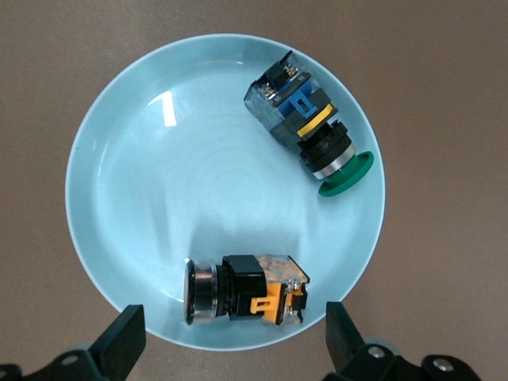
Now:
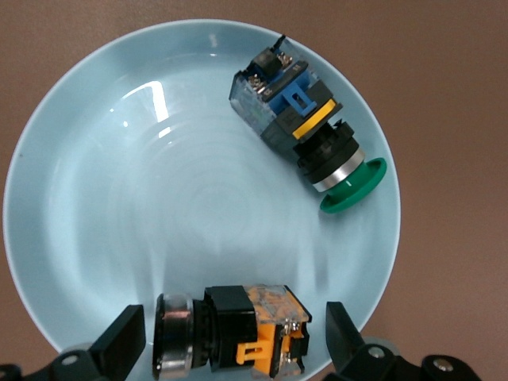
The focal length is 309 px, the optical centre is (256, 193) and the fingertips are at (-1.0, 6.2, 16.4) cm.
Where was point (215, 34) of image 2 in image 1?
[232, 46]
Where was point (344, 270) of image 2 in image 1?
[337, 244]
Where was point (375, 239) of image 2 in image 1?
[363, 219]
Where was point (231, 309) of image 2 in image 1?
[246, 272]
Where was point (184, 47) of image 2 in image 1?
[206, 56]
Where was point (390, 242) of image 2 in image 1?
[376, 222]
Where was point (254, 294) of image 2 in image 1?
[263, 261]
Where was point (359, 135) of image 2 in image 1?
[353, 131]
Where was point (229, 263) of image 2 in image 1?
[243, 236]
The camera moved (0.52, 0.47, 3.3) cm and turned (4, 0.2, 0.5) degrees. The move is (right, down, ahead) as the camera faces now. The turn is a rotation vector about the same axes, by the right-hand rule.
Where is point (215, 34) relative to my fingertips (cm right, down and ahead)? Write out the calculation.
Match in image 1: (232, 46)
Lens distortion: small
Without the rotation = (232, 46) rotated by (-4, -0.2, -0.5) degrees = (230, 72)
Parallax in y = 72 − 34 = 38 px
Pixels from centre = 72 − 193 = -121 px
Depth = (focal length × move down − pixels from centre × move ahead) / parallax = (309 × 0.47 − (-121) × 3.3) / 38 = (145.23 − (-399.3)) / 38 = 544.53 / 38 = 14.3 cm
Right of the camera = (x − centre x) × depth / focal length = (215 − 256) × 14.3 / 309 = -1.9 cm
Down from the camera = (y − centre y) × depth / focal length = (34 − 193) × 14.3 / 309 = -7.4 cm
Offset = (right, down, depth) − fingertips = (-1.9, -7.4, 14.3) − (-1.0, 6.2, 16.4) = (-0.9, -13.6, -2.1) cm
If I closed now, would that point be between the fingertips? no
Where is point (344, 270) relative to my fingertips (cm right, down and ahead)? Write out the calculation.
Match in image 1: (337, 244)
Lens distortion: small
Without the rotation = (337, 244) rotated by (-4, -0.2, -0.5) degrees = (338, 266)
Parallax in x = 338 − 344 = -6 px, too small to triangulate
Depth by eye ≈ 17.1 cm
Right of the camera = (x − centre x) × depth / focal length = (344 − 256) × 17.1 / 309 = 4.9 cm
Down from the camera = (y − centre y) × depth / focal length = (270 − 193) × 17.1 / 309 = 4.3 cm
Offset = (right, down, depth) − fingertips = (4.9, 4.3, 17.1) − (-1.0, 6.2, 16.4) = (5.9, -1.9, 0.7) cm
If I closed now, would that point be between the fingertips? no
